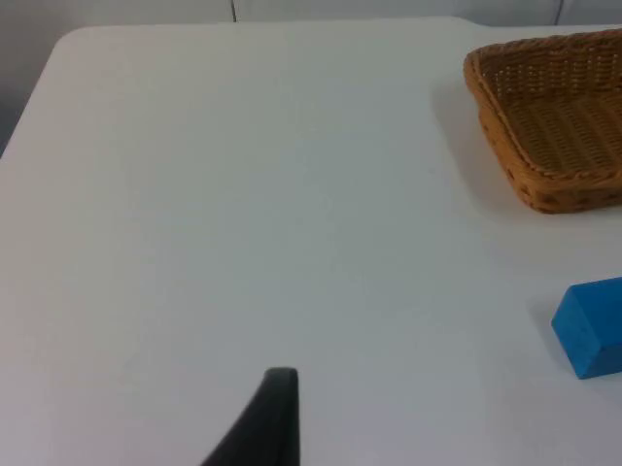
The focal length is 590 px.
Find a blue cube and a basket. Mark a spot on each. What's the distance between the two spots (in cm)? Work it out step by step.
Blue cube: pixel (586, 322), depth ≈ 40.6 cm
Basket: pixel (547, 92), depth ≈ 60.6 cm
Offset in the image plane ≈ 21.2 cm
Depth offset = 60.6 - 40.6 = 20.0 cm
Total distance = √(offset in the image plane² + depth offset²) = √(21.2² + 20.0²) = 29.1 cm
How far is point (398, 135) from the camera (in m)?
0.600
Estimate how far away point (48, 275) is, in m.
0.496
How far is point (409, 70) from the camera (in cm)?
67.0
